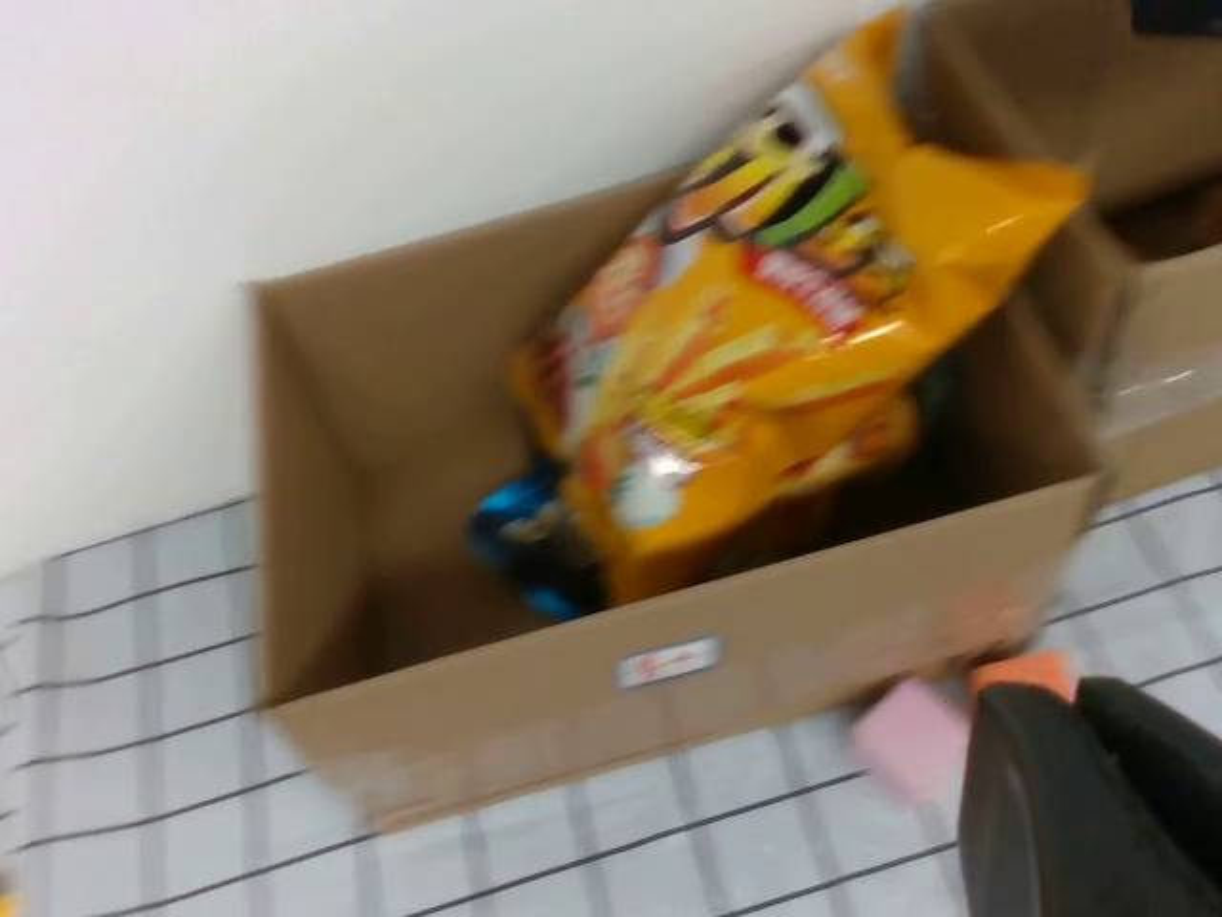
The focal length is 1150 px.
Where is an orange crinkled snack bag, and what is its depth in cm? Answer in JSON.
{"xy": [821, 258], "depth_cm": 45.1}
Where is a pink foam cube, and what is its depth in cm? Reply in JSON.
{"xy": [909, 740], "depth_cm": 48.3}
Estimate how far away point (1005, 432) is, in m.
0.480
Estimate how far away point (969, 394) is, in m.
0.511
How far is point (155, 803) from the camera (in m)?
0.549
